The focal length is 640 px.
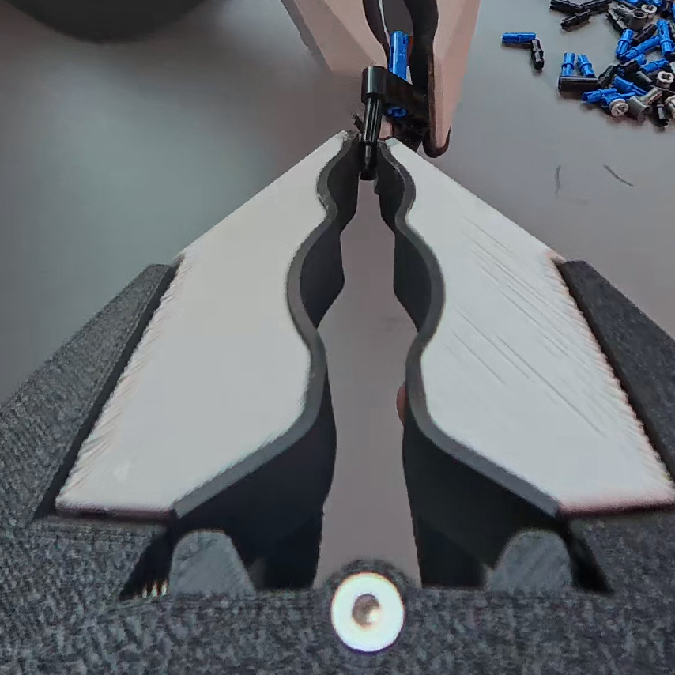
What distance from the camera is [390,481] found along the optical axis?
0.209 m

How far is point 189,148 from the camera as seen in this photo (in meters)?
0.267

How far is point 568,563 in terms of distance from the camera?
6.3 centimetres

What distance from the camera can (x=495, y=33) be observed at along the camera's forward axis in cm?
28.4

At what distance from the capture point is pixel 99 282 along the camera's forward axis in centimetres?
24.4

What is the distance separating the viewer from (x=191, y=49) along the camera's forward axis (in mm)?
292
